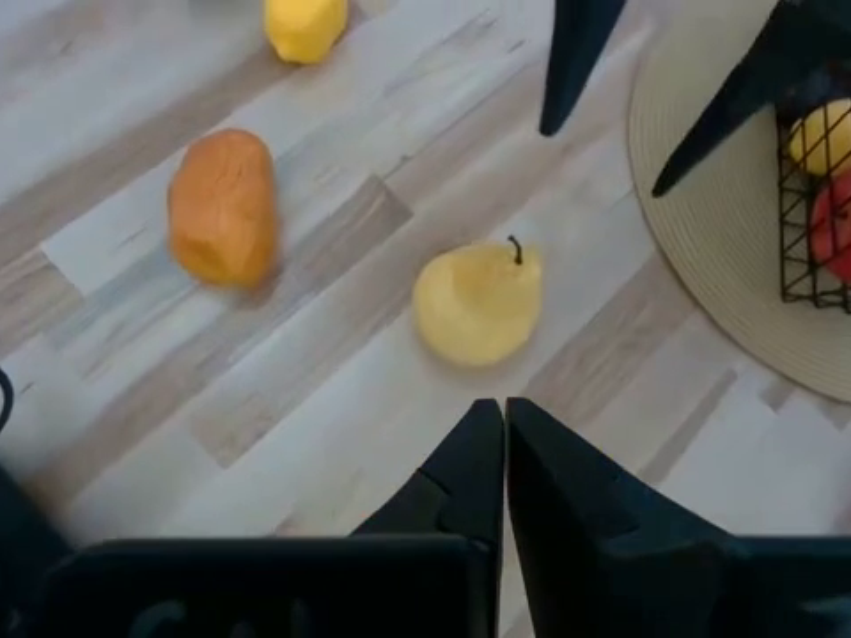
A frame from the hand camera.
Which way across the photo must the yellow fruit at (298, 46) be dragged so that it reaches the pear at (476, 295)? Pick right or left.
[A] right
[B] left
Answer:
A
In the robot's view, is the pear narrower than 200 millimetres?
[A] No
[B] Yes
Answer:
B
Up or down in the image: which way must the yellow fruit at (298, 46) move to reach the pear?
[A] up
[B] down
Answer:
B
